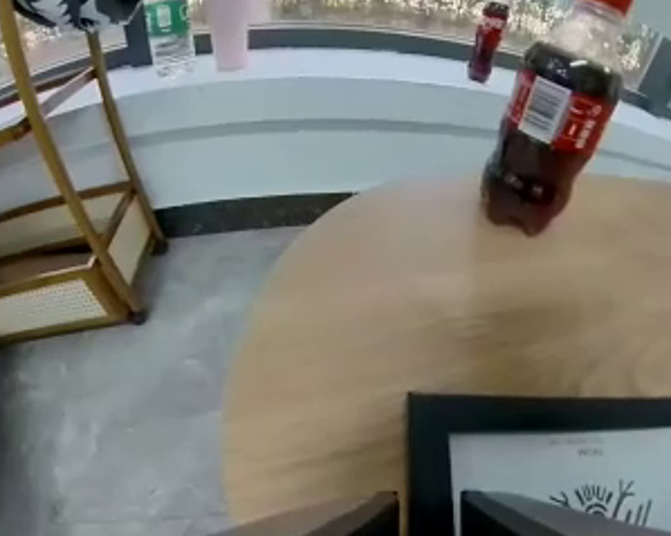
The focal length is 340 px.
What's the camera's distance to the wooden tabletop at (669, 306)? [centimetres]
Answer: 16.2
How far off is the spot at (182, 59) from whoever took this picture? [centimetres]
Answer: 76.0
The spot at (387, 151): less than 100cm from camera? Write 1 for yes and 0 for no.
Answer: 1
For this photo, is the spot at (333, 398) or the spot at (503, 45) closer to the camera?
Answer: spot at (333, 398)
